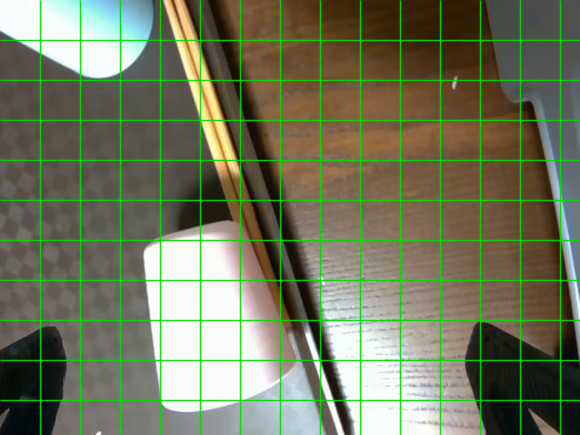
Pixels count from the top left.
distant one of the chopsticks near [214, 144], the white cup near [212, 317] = chopsticks
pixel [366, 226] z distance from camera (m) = 0.239
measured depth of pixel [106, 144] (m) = 0.255
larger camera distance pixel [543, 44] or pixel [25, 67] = pixel [25, 67]
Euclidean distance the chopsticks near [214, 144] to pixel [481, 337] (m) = 0.188
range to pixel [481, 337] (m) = 0.090
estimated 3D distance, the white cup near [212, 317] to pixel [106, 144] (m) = 0.144
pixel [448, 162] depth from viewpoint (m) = 0.228
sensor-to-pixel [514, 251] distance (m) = 0.229
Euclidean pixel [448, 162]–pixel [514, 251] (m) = 0.063
